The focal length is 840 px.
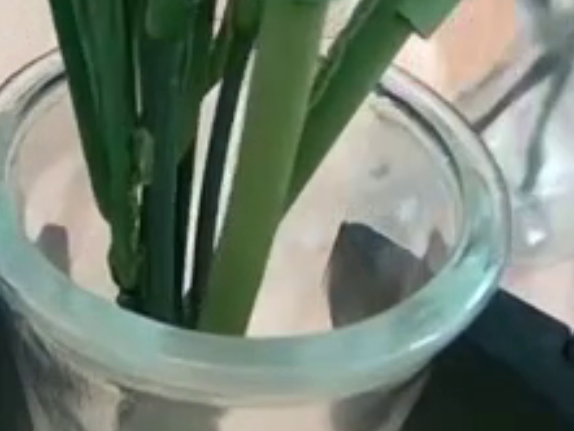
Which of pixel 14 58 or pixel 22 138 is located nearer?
pixel 22 138

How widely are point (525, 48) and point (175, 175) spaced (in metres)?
0.23

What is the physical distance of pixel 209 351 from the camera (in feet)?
0.22

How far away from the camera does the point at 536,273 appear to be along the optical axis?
327mm

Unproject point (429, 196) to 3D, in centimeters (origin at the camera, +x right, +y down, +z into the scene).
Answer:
(1.4, -0.2, 9.0)

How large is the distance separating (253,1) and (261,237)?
2.2 cm

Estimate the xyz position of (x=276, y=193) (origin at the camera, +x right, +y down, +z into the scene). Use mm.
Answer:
(-1, -2, 75)

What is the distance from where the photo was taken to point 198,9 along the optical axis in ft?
0.23

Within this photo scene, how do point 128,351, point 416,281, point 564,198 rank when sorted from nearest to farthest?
1. point 128,351
2. point 416,281
3. point 564,198

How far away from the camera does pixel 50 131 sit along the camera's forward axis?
0.09 m

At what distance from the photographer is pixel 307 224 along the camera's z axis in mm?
100

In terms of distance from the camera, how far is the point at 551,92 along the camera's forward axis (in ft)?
0.95

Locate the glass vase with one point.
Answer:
(229, 362)

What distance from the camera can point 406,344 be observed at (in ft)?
0.24

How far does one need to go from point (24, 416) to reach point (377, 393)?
0.04 meters

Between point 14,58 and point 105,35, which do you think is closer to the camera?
point 105,35

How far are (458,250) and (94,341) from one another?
0.111 ft

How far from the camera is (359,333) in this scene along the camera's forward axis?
0.07m
